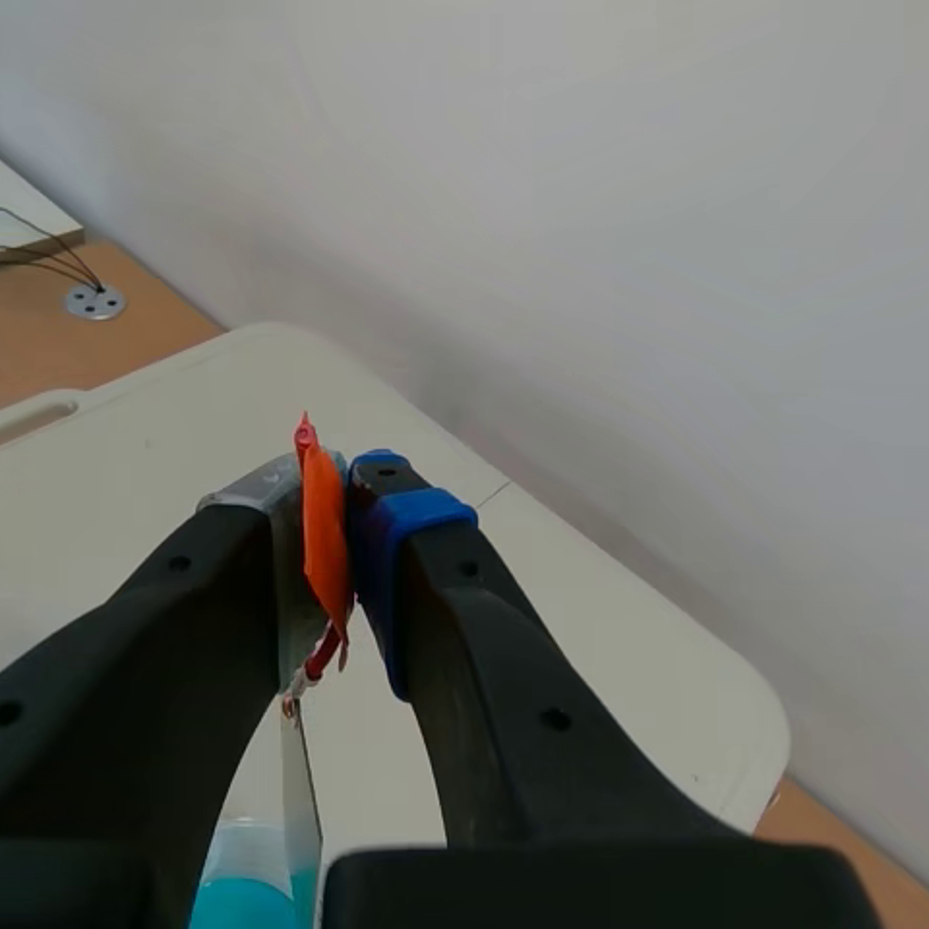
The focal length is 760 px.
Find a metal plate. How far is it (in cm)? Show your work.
Pixel: (84, 300)
Opposite edges: (64, 302), (124, 302)
Apparent size = 124 - 64 = 60 px
True size ≈ 7.4 cm
Depth = focal length · true size / apparent size = 760 · 7.4 / 60 = 93.7 cm
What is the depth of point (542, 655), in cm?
7.4
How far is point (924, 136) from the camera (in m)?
0.459
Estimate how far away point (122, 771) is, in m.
0.071
